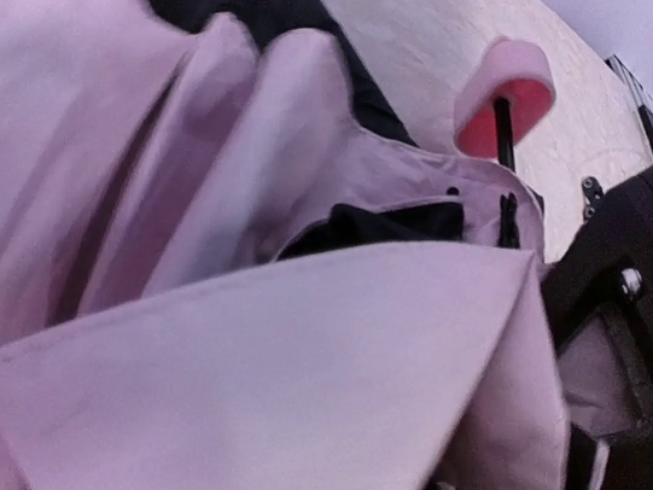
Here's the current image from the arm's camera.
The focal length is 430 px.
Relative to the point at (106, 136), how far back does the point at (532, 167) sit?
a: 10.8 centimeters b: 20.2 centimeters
a
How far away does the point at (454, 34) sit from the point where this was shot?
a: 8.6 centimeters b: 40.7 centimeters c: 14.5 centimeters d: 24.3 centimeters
d
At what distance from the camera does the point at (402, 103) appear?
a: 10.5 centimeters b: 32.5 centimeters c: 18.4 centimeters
c
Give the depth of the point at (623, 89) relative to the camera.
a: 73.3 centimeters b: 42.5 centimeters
b
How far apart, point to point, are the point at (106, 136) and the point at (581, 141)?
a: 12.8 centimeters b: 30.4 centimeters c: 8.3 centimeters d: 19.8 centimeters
b
